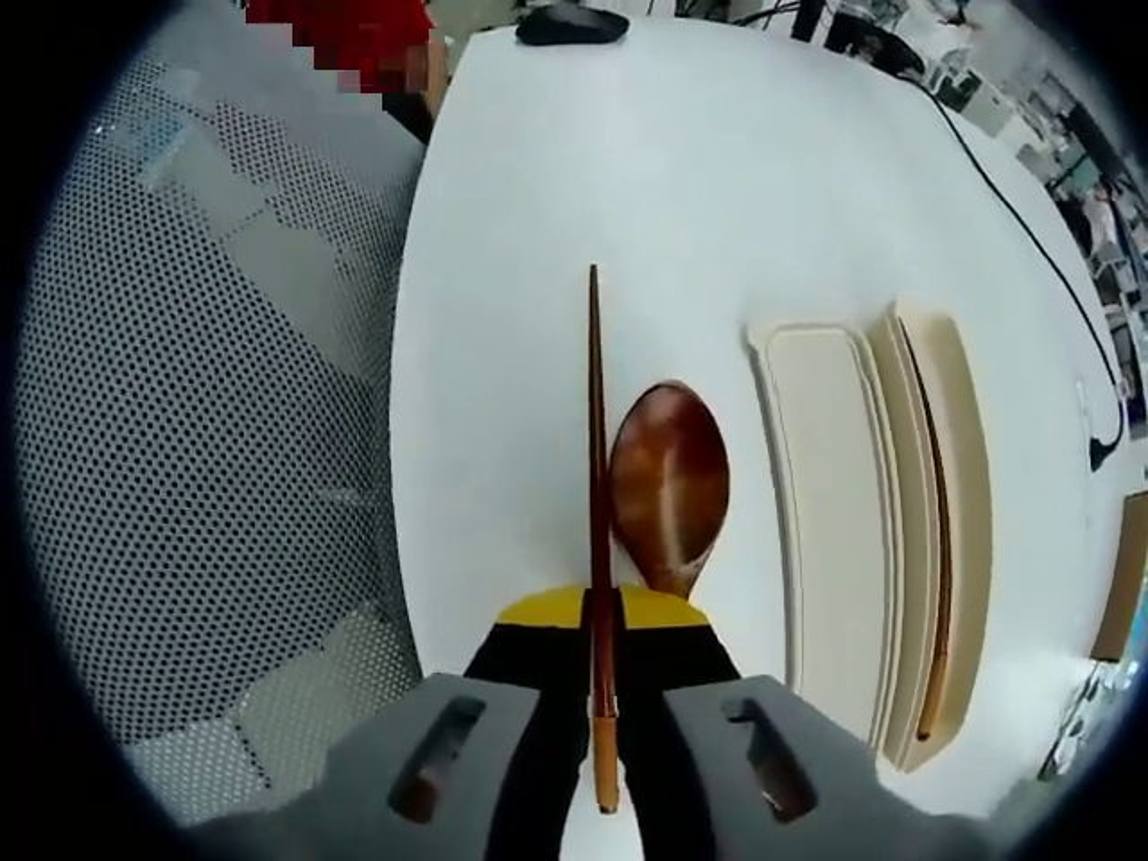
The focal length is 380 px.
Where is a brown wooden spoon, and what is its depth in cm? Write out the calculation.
Pixel: (668, 458)
Edges: (610, 488), (729, 488)
Span in pixels = 729 - 610 = 119 px
Actual span ≈ 3.9 cm
Distance from the camera = focal length × actual span / span in pixels = 380 × 3.9 / 119 = 12.5 cm
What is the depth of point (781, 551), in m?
0.12
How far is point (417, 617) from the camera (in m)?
0.12
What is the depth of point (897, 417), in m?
0.12
